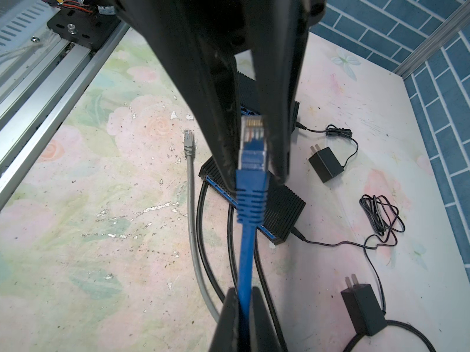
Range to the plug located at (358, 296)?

26.2 centimeters.

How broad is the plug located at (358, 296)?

4.1 centimeters.

